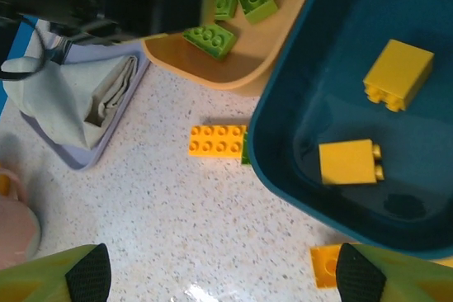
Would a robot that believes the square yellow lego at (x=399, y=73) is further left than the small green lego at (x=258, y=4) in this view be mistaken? yes
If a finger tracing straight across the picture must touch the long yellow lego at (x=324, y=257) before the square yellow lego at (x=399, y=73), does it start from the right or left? left
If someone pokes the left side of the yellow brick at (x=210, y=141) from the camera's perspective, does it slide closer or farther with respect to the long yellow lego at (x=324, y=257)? closer
